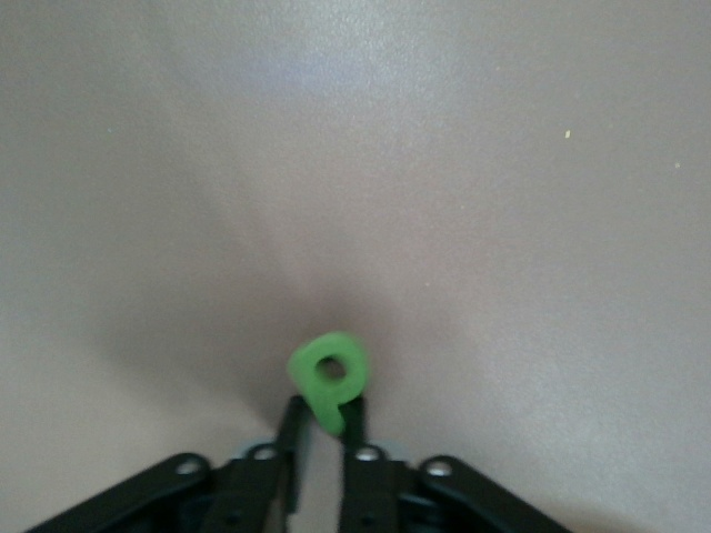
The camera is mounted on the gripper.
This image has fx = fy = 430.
Q1. Camera distance of point (x=46, y=364) (cm)? Format: JSON
A1. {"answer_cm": 15.4}

Q2. In the actual world, point (x=50, y=371) is how far from point (x=467, y=164) (cm)? Format: JSON
A2. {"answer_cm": 16.6}

Q3. Distance from point (x=519, y=81) to point (x=49, y=233) (cm)? Format: JSON
A3. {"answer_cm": 16.9}

